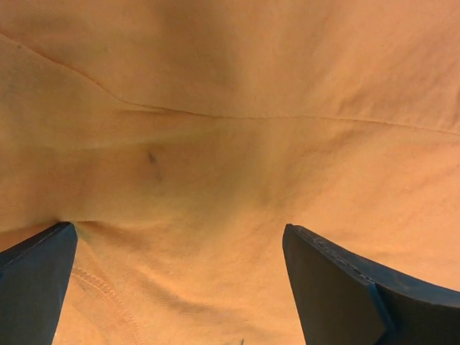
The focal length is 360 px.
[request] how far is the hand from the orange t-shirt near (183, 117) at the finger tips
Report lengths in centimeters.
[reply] roughly 4.6 cm
